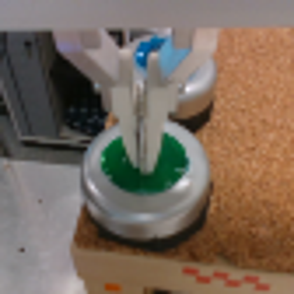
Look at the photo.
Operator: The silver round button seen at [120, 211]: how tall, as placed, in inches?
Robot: 1.5 inches
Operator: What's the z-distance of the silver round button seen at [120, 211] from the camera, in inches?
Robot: 6.9 inches
